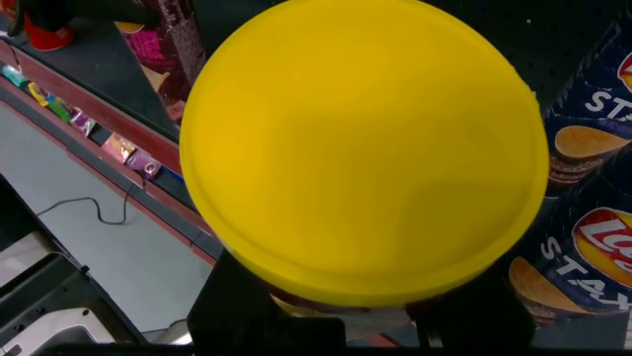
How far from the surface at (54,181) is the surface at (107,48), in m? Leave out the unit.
1.350
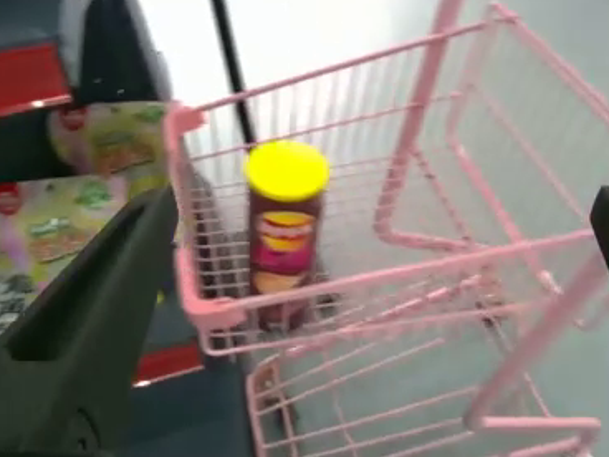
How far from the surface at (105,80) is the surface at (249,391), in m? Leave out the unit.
0.629
